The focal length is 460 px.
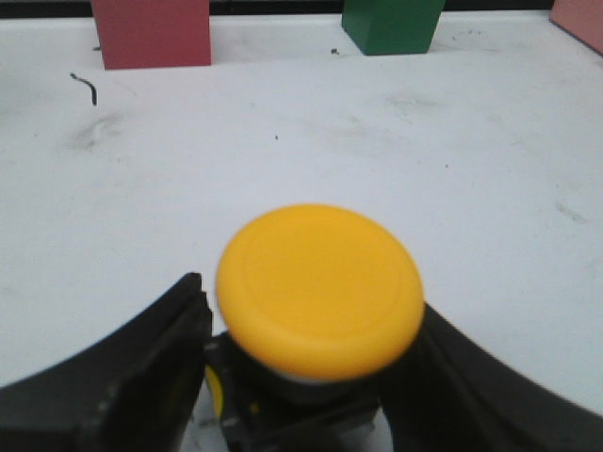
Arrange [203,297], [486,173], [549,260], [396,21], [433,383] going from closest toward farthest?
[433,383]
[203,297]
[549,260]
[486,173]
[396,21]

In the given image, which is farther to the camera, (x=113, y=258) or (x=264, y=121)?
(x=264, y=121)

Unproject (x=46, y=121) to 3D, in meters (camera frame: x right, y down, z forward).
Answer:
(-0.122, -0.040, 0.222)

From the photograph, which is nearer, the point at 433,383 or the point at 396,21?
the point at 433,383

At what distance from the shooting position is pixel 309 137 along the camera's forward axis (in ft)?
0.78

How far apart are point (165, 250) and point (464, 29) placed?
1.004 ft

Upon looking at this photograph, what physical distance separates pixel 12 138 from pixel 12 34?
0.11 metres

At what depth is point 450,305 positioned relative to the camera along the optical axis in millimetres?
174

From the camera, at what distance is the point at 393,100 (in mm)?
277

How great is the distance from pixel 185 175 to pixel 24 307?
0.267 feet

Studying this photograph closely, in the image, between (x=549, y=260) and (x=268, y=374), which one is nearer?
(x=268, y=374)

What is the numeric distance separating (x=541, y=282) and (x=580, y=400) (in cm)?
4.9

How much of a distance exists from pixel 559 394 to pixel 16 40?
1.052ft

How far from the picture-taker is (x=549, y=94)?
1.005 feet

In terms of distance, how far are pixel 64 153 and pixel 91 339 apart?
3.83 inches

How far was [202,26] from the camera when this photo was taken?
26.0 cm

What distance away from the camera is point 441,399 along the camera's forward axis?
81mm

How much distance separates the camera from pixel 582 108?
0.979ft

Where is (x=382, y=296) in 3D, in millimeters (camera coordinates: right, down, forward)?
(14, 16, 81)

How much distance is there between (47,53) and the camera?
0.872 ft

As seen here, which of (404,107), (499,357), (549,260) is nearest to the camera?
(499,357)

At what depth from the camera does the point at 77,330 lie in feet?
0.49

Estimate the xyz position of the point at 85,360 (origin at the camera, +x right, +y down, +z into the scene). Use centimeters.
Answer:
(-3.5, 2.5, 7.6)
